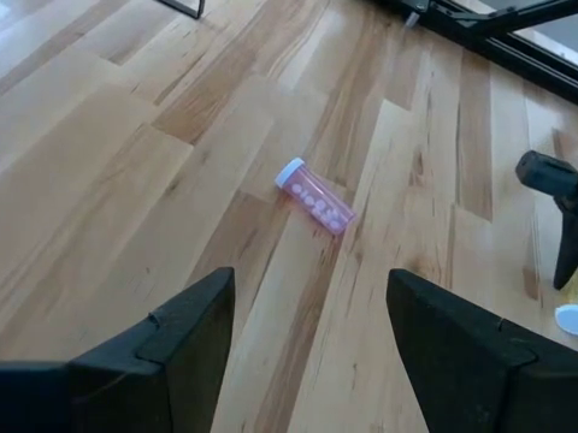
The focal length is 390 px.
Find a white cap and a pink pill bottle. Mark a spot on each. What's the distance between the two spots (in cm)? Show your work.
White cap: pixel (576, 318), depth ≈ 30.5 cm
Pink pill bottle: pixel (298, 181), depth ≈ 29.3 cm
Gap across the image ≈ 24.5 cm
Depth gap = 30.5 − 29.3 = 1.2 cm
Straight-line distance = √(gap across the image² + depth gap²) = √(24.5² + 1.2²) = 24.5 cm
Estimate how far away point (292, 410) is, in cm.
22.2
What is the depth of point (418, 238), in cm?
32.0
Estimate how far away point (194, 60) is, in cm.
35.4
